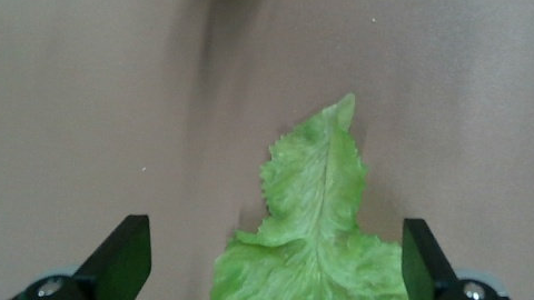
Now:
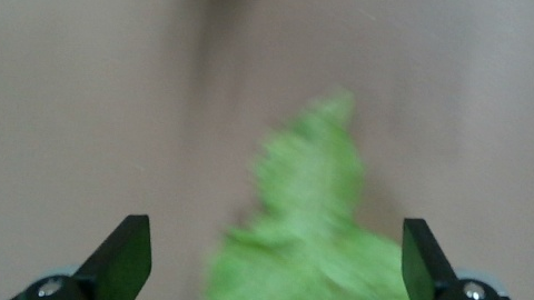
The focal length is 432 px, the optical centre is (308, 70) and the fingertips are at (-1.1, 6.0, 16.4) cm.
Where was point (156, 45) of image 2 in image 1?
[161, 47]
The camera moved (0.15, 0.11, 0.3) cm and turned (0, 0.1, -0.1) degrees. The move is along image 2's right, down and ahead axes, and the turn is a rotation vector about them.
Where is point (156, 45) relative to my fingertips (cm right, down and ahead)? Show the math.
Match in image 1: (161, 47)
Lens distortion: small
With the camera's turn undone = (161, 47) rotated by (0, -0.1, 0.1) degrees = (160, 47)
Shift in x = 160 - 156 = 4 px, too small to triangulate
Estimated depth ≈ 27.7 cm
Right of the camera = (x - centre x) · depth / focal length = (156 - 308) · 27.7 / 432 = -9.7 cm
Down from the camera = (y - centre y) · depth / focal length = (45 - 70) · 27.7 / 432 = -1.6 cm
Offset = (right, down, depth) - fingertips = (-9.7, -1.6, 27.7) - (-1.1, 6.0, 16.4) = (-8.6, -7.6, 11.3) cm
Would closing now pinch that exact spot? no
